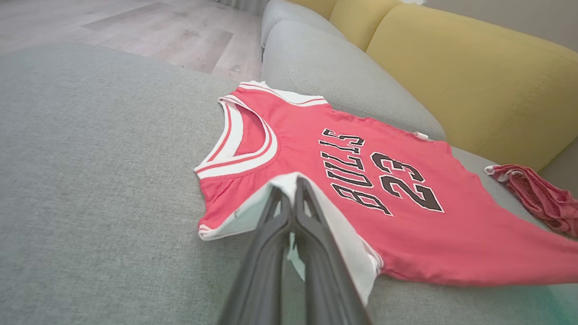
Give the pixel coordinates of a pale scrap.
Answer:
[296,259]

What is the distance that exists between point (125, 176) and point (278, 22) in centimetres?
149.4

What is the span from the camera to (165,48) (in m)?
1.408

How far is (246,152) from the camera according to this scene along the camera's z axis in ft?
0.872

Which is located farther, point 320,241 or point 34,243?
point 34,243

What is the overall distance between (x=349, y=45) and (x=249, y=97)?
114.2 cm

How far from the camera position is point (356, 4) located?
1902 millimetres

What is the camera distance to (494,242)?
0.884 feet

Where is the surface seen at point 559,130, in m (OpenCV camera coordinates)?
(0.772, -0.093, 0.664)

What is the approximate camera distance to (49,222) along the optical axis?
15.9cm

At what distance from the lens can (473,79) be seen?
776mm

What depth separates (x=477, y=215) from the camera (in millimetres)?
310

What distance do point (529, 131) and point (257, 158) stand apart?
822mm

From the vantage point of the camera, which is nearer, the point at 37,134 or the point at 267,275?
the point at 267,275

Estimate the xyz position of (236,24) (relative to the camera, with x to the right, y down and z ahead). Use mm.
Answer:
(-526, -1403, 2495)

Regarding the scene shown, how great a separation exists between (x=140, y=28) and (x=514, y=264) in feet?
6.521

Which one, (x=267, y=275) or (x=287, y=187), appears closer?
(x=267, y=275)

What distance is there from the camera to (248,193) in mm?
217
